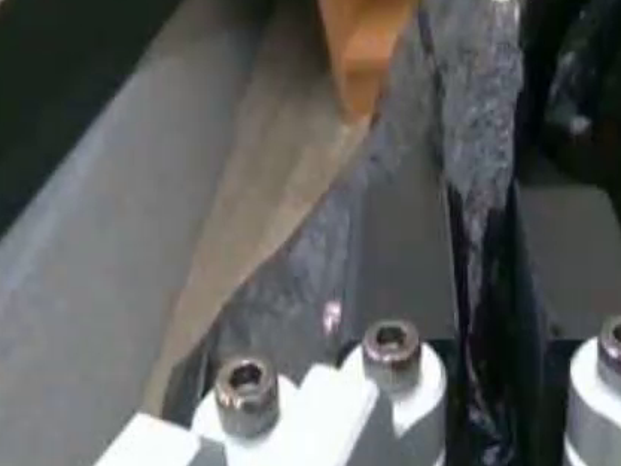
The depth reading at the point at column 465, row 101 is 11 cm.
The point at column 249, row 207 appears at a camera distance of 84 cm.
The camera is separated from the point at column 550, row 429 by 9 cm.
